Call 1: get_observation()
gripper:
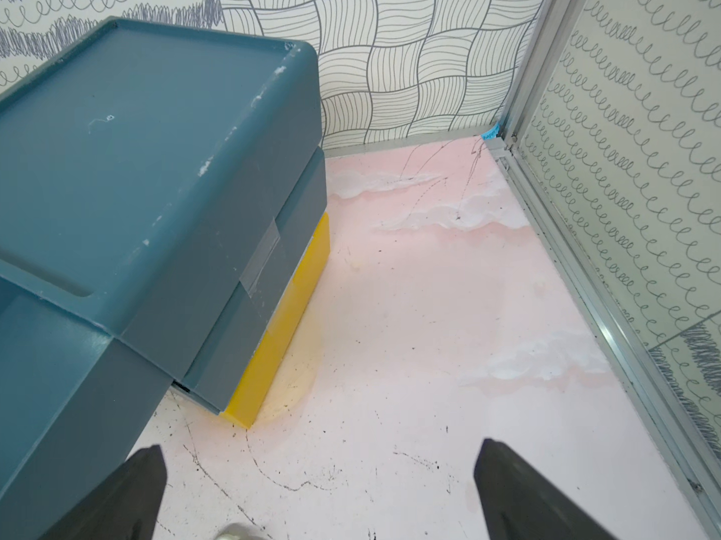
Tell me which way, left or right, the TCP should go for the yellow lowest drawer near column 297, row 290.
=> Confirmed: left.
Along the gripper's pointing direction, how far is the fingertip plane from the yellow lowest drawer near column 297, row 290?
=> 21.9 cm ahead.
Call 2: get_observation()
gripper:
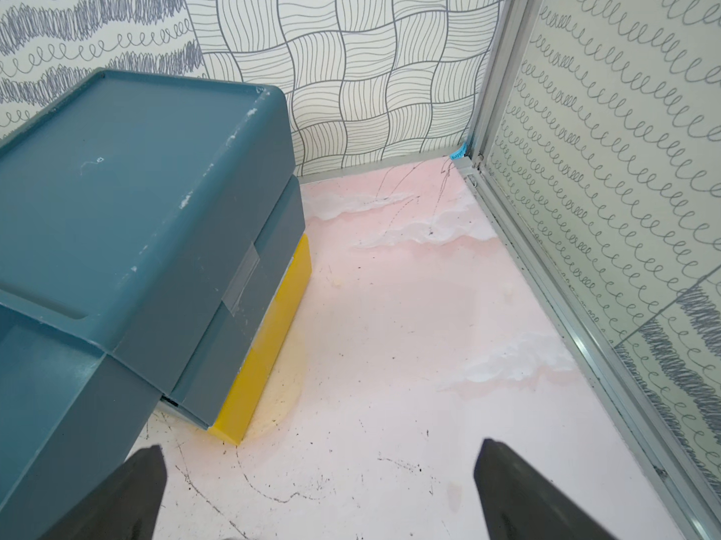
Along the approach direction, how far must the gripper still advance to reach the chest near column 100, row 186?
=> Approximately 14.4 cm.
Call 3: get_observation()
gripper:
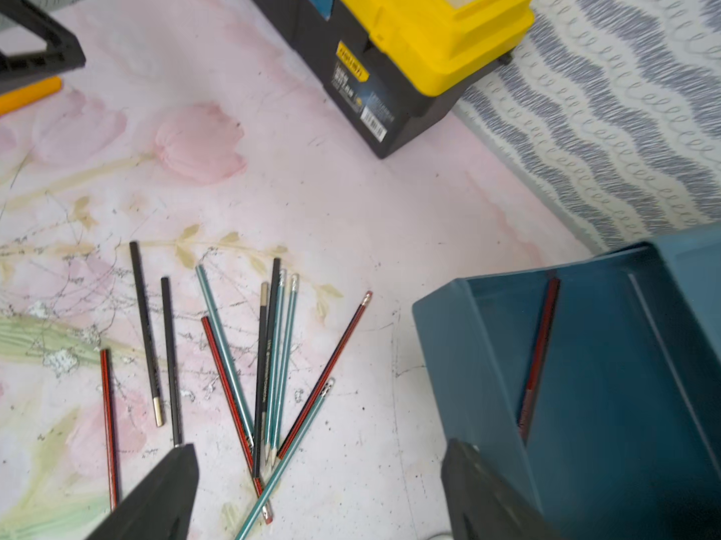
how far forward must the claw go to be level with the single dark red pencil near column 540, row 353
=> 13.0 cm in the pointing direction.
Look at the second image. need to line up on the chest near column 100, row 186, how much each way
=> Shift 13.5 cm left and 3.9 cm up.
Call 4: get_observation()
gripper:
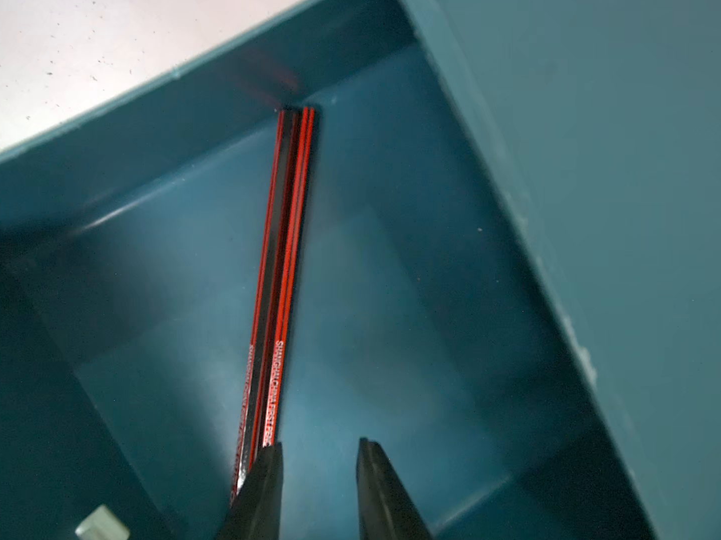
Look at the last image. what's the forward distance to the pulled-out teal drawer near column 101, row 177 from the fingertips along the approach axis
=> Roughly 3.9 cm ahead of the tips.
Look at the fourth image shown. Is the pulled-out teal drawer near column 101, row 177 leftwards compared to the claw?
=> Yep
